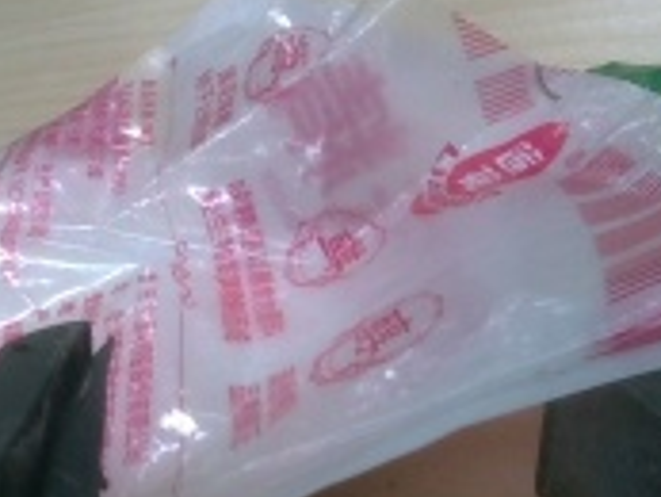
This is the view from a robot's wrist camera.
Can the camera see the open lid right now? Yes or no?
no
Depth of point <533, 70> from the viewer?
The camera is 15.1 cm from point <533, 70>.
At which pixel can you see the bag, and how far away, in centimetres?
<353, 193>, 14.7 cm
I'd like the distance from the camera to point <586, 453>.
It's 9.2 cm away.
